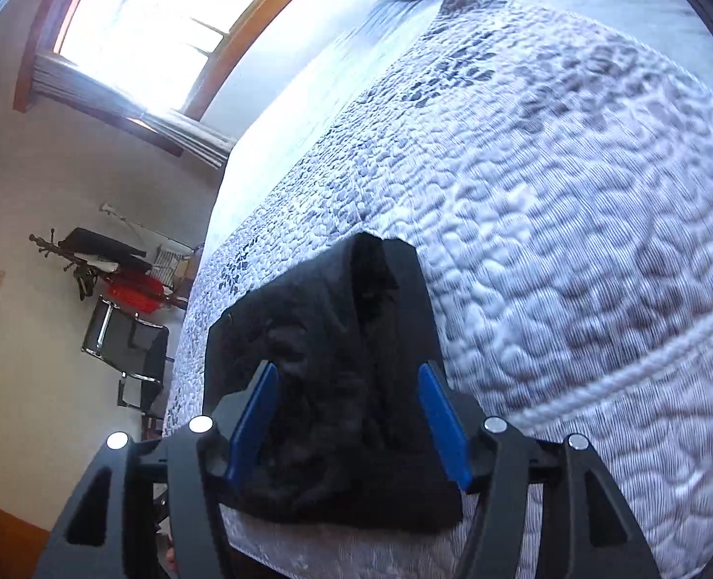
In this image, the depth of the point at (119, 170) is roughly 1863 millimetres.
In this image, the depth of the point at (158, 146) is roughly 1858 millimetres.
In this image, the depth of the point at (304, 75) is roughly 1109 millimetres.
